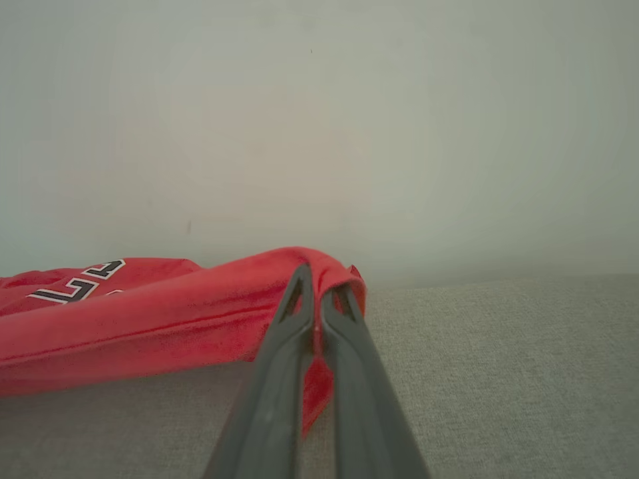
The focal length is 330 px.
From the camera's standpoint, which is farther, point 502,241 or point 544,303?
point 502,241

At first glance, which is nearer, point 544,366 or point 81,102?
point 544,366

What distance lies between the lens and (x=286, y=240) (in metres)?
0.386

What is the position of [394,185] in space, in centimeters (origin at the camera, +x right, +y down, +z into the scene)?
(7.9, -5.6, 34.6)

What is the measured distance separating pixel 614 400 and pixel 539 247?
9.82 inches

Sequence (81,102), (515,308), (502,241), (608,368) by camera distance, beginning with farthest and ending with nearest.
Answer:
(502,241), (81,102), (515,308), (608,368)

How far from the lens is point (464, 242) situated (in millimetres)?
377

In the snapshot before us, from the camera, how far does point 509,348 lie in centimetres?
20.2

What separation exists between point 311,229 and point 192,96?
0.571 ft

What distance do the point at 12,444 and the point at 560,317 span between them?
357 millimetres

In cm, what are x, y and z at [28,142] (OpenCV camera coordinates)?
(-29.4, -9.9, 33.5)

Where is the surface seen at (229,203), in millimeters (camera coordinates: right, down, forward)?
(-97, -39, 363)

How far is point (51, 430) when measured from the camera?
0.177m

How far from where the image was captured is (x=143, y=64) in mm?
299

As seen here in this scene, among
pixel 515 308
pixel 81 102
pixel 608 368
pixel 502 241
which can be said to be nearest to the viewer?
pixel 608 368

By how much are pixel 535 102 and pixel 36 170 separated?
1.657 feet

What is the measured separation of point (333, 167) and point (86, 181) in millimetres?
263

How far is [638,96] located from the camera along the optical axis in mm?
293

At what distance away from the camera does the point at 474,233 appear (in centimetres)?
37.1

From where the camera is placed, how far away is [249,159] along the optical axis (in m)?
0.338

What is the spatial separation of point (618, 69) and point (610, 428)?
308 mm

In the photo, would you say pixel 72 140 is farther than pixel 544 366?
Yes

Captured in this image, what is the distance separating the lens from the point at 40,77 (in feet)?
1.004
